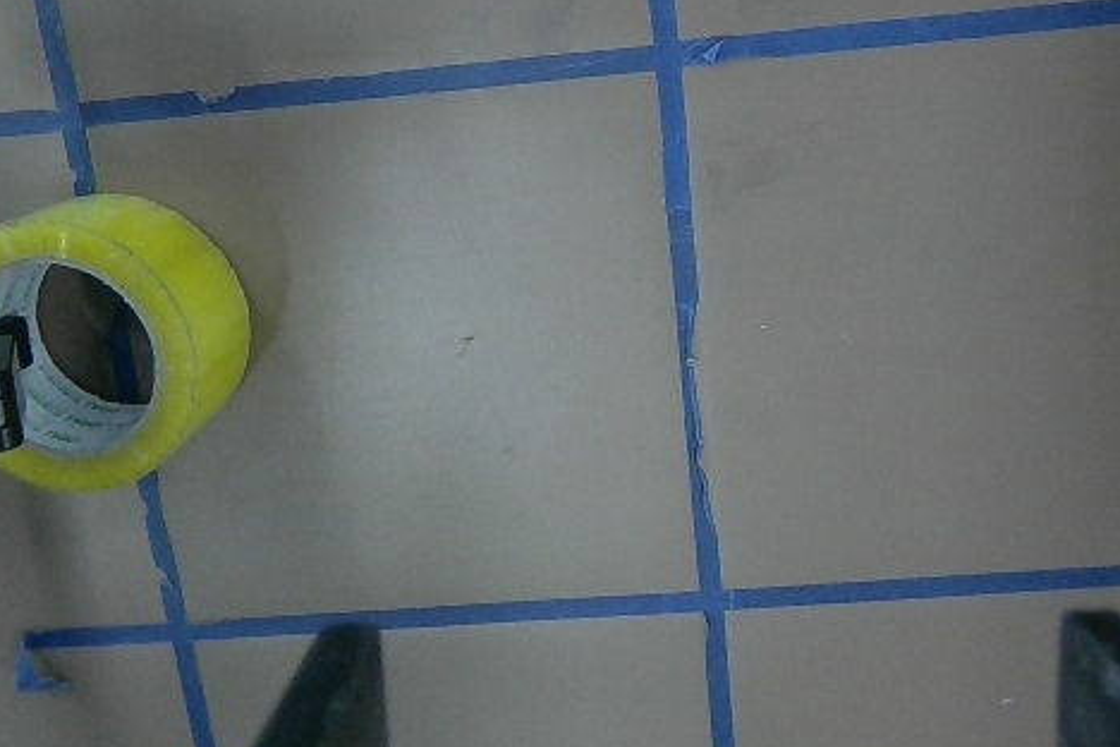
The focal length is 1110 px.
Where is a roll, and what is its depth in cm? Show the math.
Position in the image: (87, 441)
Opposite edges: (31, 215), (162, 458)
Size in pixels = √((162 - 31)² + (458 - 215)²) = 276 px
True size ≈ 10.5 cm
Depth = focal length × true size / size in pixels = 1110 × 10.5 / 276 = 42.2 cm
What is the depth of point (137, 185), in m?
0.459
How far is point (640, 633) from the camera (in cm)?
49.9
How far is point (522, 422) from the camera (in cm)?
47.7
